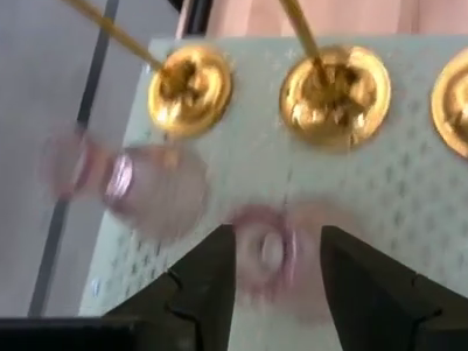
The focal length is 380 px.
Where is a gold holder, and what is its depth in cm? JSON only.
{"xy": [333, 112], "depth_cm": 21.4}
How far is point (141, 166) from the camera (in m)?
0.22
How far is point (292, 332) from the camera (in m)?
0.21
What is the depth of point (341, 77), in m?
0.21
